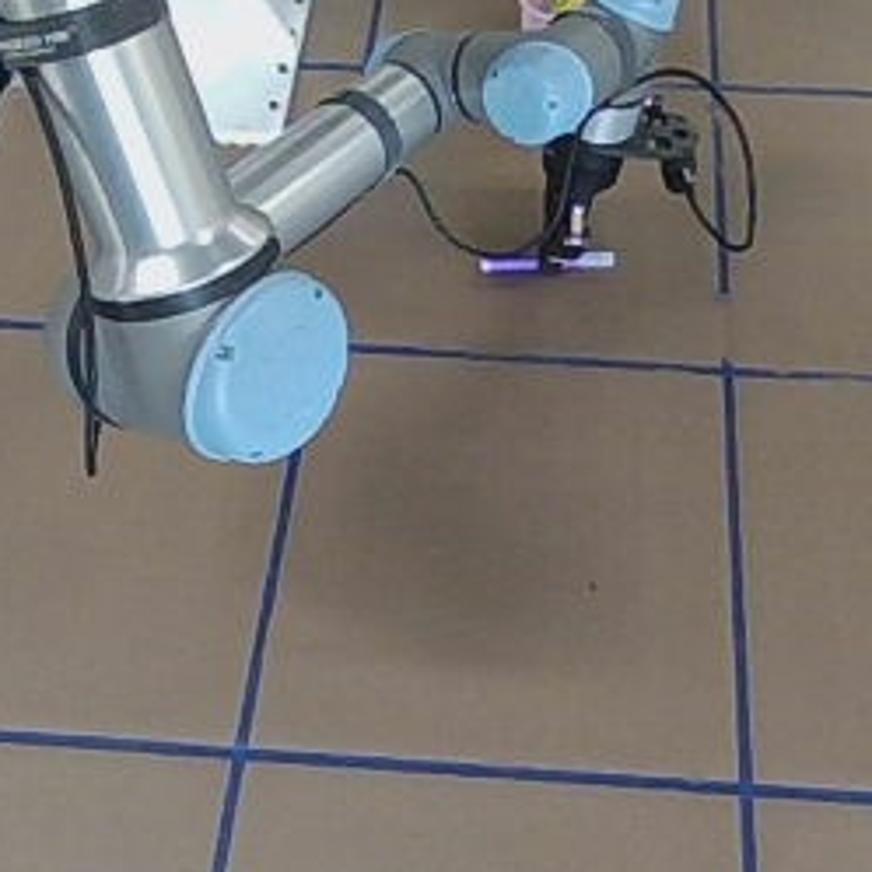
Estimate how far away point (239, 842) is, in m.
0.982
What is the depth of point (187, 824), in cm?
99.2
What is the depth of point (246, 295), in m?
0.735
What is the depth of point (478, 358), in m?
1.246
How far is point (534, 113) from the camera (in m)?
0.999
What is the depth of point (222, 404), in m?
0.734
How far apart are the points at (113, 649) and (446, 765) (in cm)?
29.4
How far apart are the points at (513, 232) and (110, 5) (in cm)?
70.4
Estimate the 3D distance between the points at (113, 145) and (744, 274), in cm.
76.7
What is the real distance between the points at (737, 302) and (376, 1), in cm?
60.0
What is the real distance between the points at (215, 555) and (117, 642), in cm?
10.9
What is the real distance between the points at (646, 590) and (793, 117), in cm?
61.9
